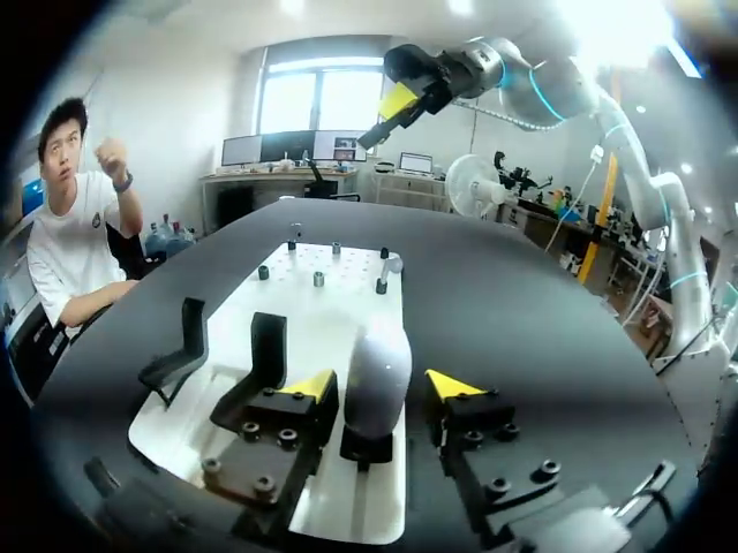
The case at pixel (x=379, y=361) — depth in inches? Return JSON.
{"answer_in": 3.0}
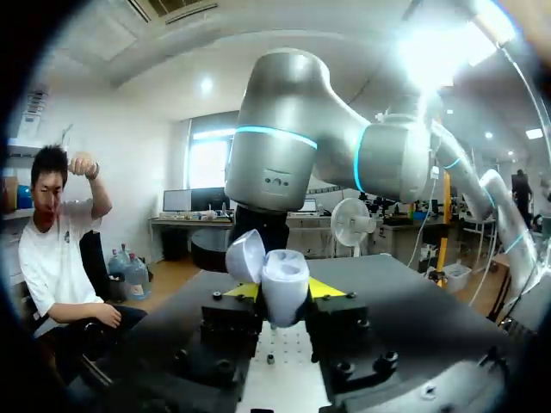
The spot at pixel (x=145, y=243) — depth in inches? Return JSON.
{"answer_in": 83.8}
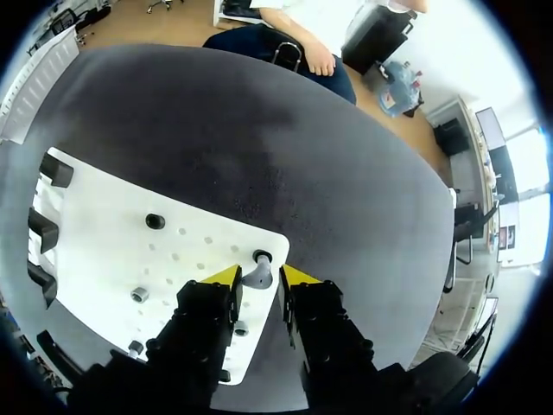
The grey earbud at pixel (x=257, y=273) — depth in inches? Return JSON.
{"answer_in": 3.6}
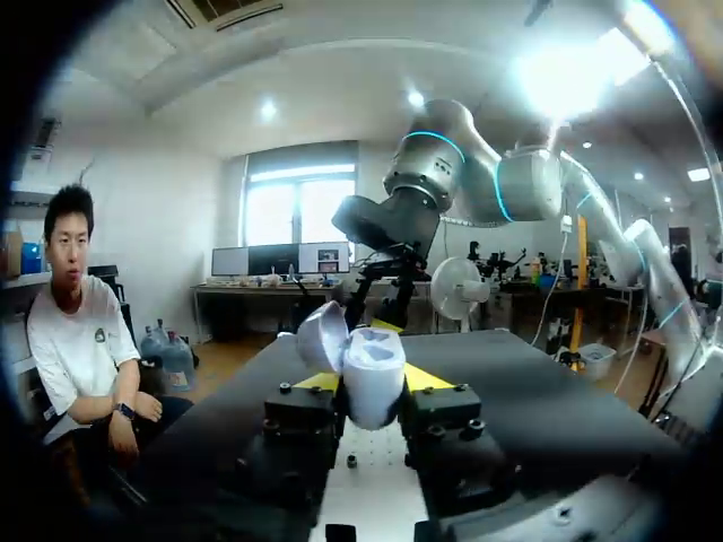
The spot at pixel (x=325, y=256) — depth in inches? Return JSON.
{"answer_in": 98.6}
